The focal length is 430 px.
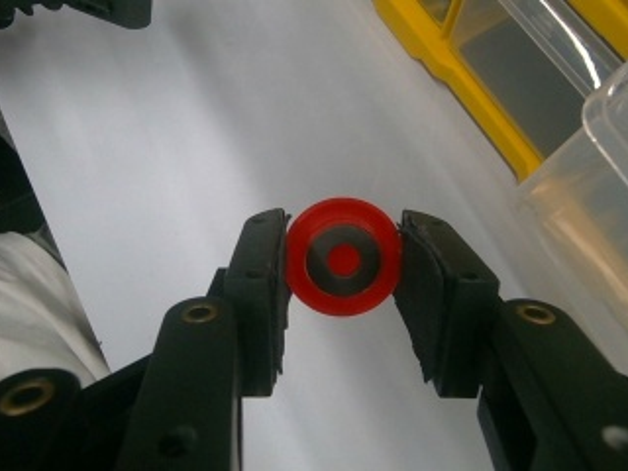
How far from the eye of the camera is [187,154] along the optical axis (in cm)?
28.4

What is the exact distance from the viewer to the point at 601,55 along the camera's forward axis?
17.9 centimetres

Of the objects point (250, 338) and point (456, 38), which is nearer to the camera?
point (250, 338)

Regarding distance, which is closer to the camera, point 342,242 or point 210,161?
point 342,242

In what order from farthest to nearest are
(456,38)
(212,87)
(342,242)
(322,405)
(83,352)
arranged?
(83,352), (212,87), (456,38), (322,405), (342,242)

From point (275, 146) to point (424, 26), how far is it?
12.6 cm

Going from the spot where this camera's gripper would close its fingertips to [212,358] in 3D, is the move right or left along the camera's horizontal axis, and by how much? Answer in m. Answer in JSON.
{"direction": "left", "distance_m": 0.022}

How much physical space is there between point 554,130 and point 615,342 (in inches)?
5.03

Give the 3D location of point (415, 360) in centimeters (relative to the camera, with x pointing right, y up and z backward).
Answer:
(5.8, -7.2, -24.7)

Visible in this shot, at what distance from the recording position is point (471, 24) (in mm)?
247

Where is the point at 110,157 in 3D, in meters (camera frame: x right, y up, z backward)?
(-0.136, 0.052, -0.283)

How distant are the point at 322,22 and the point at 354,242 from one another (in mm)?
275

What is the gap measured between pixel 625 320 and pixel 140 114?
32.5 cm

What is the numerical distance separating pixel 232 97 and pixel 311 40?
72 millimetres

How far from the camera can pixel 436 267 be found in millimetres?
77

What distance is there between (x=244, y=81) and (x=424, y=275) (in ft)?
0.84

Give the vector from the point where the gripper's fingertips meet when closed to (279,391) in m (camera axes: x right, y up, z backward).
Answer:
(-0.027, -0.083, -0.131)

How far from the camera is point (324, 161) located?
0.923 ft

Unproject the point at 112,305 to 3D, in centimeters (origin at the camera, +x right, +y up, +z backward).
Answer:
(-12.2, -4.2, -25.7)

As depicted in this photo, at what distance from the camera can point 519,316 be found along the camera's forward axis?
69 mm

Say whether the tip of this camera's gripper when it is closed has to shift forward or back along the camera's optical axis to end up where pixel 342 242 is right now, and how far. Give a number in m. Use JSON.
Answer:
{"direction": "back", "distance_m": 0.027}

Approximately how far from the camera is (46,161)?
28.3cm

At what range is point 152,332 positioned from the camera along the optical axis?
0.25 m

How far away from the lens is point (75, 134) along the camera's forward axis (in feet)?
0.94

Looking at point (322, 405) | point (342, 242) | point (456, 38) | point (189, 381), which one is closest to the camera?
point (189, 381)

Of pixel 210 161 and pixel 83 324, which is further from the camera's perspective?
pixel 83 324

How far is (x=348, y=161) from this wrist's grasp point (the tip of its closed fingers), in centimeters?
17.8
